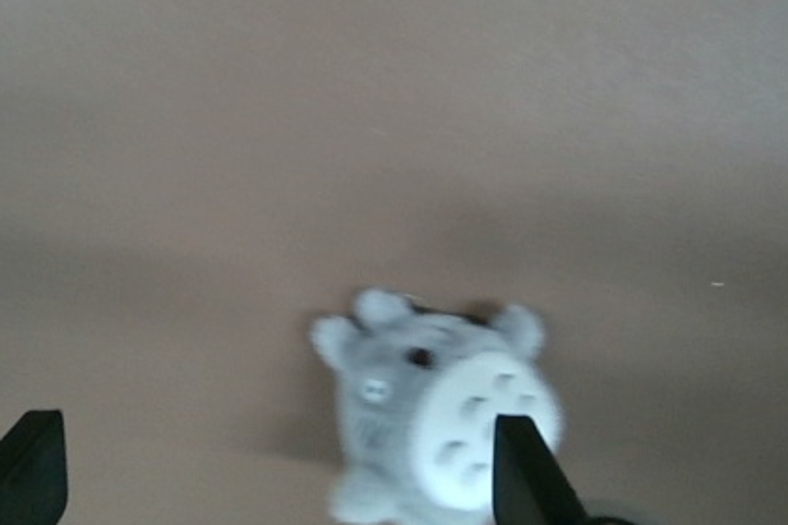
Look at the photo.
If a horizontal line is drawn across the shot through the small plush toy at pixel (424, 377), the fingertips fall below it.
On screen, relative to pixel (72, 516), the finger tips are higher.
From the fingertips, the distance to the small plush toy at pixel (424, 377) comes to 14 cm.
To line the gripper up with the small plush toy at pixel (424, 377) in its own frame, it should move 5 cm right and 3 cm down.
